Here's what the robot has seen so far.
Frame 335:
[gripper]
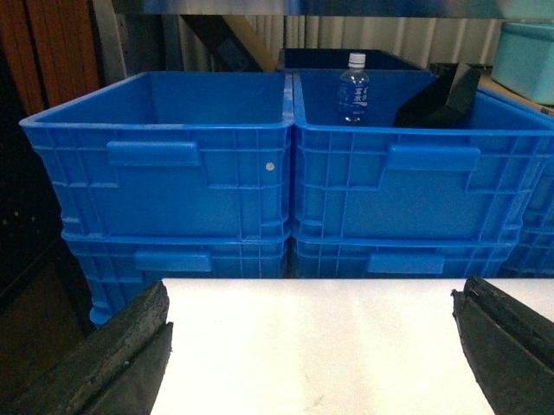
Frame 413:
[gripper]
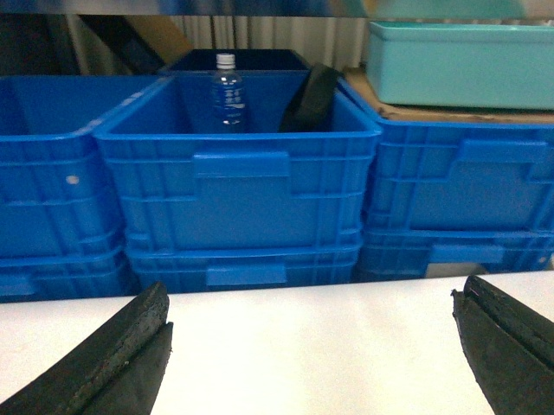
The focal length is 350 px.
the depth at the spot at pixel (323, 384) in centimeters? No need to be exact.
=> 35 cm
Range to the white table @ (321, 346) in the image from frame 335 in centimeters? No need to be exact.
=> 39 cm
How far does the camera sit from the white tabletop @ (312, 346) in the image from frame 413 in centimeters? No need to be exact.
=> 39 cm
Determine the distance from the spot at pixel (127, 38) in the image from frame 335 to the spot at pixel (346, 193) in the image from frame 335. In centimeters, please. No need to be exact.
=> 54 cm
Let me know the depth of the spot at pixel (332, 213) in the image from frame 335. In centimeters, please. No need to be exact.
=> 45 cm
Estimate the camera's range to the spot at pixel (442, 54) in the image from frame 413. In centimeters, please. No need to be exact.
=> 46 cm
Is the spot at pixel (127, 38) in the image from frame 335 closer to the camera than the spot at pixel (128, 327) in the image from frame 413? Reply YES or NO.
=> NO
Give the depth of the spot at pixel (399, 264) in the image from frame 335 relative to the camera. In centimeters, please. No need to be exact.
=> 48 cm
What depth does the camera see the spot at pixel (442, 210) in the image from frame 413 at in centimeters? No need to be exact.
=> 48 cm
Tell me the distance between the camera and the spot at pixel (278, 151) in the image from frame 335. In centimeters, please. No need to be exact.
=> 41 cm
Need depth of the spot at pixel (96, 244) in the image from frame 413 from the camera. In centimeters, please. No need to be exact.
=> 43 cm
